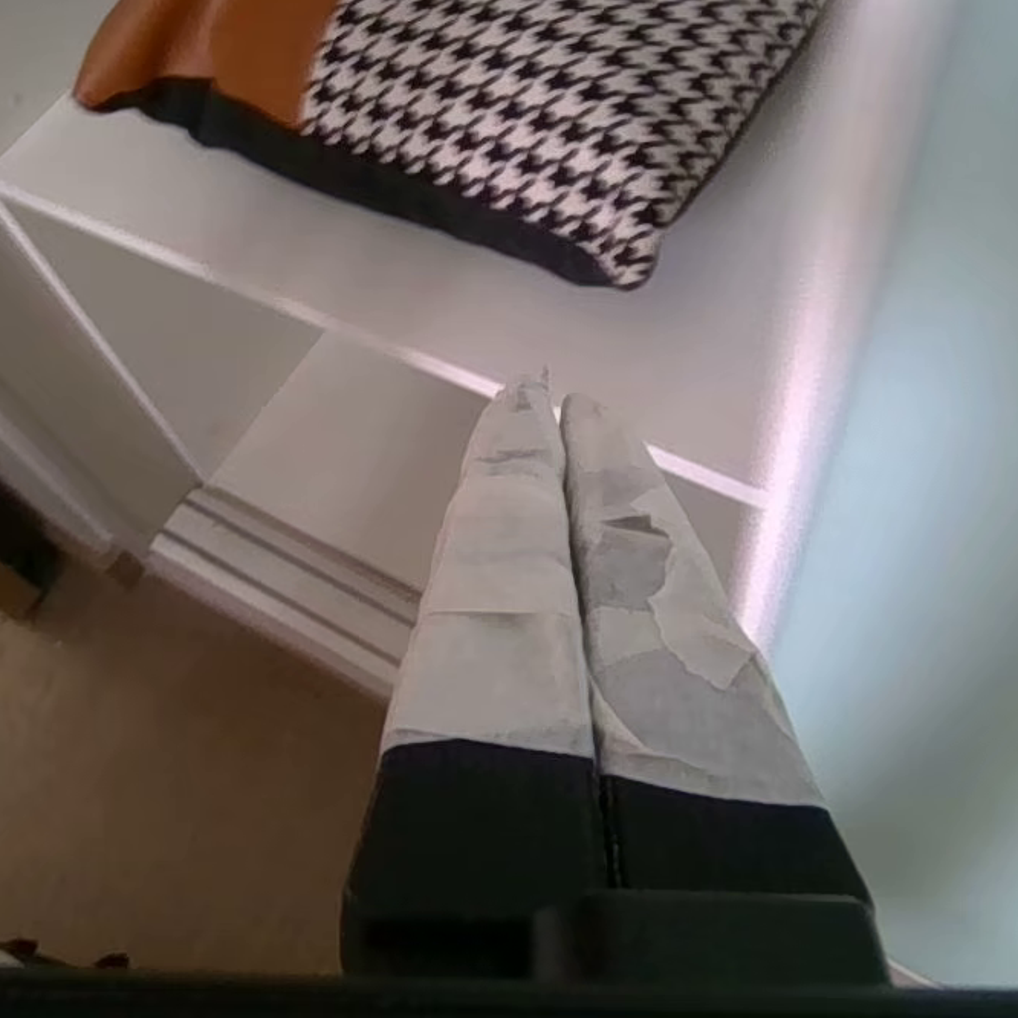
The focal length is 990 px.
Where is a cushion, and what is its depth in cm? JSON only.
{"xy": [517, 54], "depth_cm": 49.9}
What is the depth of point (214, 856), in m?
0.971
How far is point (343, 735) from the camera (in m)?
1.006
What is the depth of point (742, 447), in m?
0.503
